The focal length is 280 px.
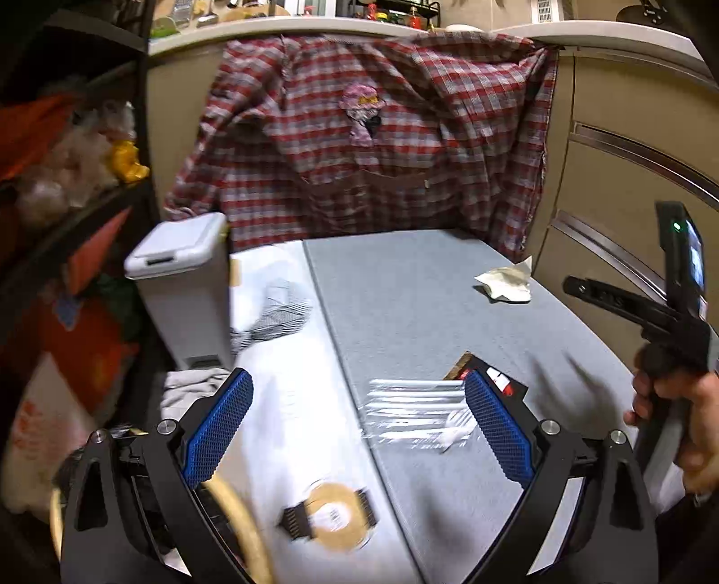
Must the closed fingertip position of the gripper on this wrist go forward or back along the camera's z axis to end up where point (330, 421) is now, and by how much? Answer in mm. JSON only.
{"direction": "forward", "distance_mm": 93}

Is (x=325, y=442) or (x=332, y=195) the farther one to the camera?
(x=332, y=195)

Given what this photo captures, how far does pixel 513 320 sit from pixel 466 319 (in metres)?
0.076

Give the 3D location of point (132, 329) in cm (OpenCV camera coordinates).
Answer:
(-58.4, 9.5, 52.6)

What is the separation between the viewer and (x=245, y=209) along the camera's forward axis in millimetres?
591

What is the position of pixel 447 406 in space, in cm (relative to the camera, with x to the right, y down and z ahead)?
(8.3, 10.9, 23.8)

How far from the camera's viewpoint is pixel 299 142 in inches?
21.45

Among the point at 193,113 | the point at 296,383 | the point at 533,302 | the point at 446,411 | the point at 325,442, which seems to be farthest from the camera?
the point at 193,113

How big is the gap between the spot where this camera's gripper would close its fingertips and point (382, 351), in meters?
0.172

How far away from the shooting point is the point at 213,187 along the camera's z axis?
0.536 meters

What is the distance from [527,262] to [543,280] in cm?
14.1

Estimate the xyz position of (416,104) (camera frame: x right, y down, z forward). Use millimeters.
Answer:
(116, -389, 469)

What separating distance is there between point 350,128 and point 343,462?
0.620m

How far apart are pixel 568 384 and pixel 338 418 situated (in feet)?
0.892

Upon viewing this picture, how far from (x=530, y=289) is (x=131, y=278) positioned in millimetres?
722

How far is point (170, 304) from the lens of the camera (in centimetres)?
44.9

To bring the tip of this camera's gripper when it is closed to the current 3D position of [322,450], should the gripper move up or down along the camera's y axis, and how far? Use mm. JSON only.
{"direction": "down", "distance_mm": 95}

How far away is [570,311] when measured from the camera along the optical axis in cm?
36.7

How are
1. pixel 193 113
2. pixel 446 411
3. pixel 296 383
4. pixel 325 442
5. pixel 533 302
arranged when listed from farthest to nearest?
pixel 193 113
pixel 533 302
pixel 296 383
pixel 446 411
pixel 325 442

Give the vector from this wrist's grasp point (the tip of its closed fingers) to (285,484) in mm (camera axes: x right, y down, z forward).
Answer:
(-59, 117, 44)

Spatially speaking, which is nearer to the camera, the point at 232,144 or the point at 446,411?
the point at 446,411

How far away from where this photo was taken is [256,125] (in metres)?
0.494

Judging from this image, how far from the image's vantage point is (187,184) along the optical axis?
1.650ft

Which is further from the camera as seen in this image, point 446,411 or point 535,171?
point 535,171

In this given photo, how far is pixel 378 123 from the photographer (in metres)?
0.512

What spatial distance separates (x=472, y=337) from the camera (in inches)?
12.63

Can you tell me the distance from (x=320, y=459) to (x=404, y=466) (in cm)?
6.8
